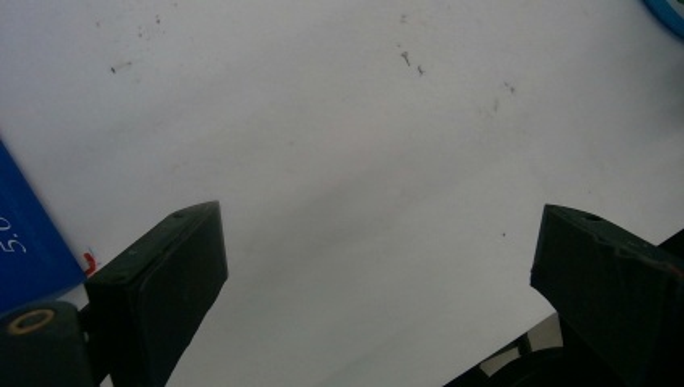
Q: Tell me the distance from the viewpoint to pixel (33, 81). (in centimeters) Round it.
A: 16 cm
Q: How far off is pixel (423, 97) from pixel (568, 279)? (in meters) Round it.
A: 0.13 m
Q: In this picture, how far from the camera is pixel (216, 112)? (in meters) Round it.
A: 0.17 m
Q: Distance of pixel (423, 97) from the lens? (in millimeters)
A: 185 mm
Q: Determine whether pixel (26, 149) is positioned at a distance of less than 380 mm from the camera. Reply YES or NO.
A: YES
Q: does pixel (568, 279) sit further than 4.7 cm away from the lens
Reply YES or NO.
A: YES
